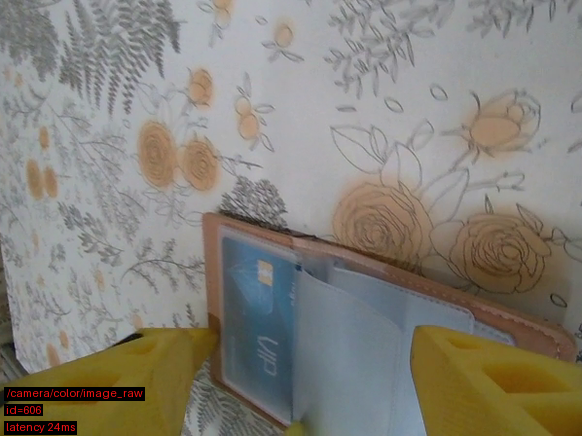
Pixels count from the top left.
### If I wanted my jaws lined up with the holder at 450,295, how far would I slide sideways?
Looks like 49 millimeters right.

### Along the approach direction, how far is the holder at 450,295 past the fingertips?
About 29 millimeters, forward only.

